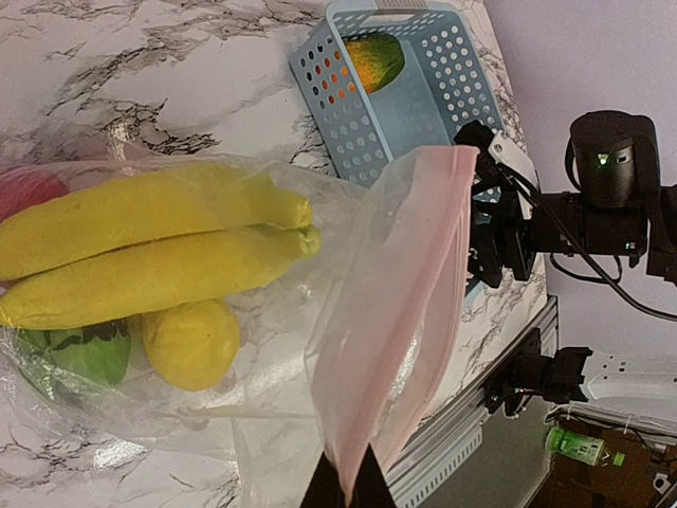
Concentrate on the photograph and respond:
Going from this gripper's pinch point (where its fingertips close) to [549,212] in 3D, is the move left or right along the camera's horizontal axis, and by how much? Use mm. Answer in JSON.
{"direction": "right", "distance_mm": 174}

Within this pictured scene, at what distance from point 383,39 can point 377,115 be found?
0.086 m

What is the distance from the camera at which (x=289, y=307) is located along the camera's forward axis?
1.047 ft

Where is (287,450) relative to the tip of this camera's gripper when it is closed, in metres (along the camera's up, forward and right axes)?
(-0.131, 0.219, -0.057)

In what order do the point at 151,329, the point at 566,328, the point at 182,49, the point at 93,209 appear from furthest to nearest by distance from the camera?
the point at 566,328
the point at 182,49
the point at 151,329
the point at 93,209

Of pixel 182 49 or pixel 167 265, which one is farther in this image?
pixel 182 49

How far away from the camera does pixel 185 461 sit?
0.831ft

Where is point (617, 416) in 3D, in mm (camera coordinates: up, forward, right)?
(-355, 600, 623)

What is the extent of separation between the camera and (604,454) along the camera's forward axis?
585 mm

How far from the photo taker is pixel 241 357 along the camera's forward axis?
0.287 metres

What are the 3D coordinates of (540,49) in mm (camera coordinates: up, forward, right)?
(393, 516, 362)

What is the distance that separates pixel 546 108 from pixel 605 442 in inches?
29.23

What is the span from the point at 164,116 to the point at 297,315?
208mm

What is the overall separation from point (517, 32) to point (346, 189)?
530mm

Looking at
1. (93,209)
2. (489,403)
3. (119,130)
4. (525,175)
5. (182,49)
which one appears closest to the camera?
(93,209)

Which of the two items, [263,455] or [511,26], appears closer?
[263,455]

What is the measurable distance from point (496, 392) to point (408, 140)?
41.2cm

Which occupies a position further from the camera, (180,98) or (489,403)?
(489,403)

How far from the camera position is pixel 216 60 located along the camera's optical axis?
0.863 feet

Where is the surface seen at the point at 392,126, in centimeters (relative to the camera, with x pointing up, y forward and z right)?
(15.1, 38.1, 5.4)

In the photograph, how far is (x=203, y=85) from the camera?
259 millimetres

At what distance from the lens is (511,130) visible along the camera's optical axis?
0.558 metres

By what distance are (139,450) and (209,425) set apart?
0.066 meters

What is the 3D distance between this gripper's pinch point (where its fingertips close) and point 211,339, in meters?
0.141

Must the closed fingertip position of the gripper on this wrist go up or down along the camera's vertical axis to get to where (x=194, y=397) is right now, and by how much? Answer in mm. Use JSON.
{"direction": "down", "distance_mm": 56}

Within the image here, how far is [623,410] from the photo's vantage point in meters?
0.598

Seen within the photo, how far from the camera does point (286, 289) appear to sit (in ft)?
1.039
